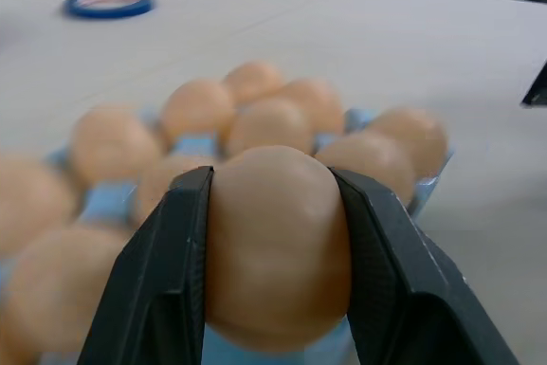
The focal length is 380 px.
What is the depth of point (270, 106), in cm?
19.0
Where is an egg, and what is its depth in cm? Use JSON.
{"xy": [278, 256], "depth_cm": 7.7}
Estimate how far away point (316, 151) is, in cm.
18.9
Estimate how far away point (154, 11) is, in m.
0.526
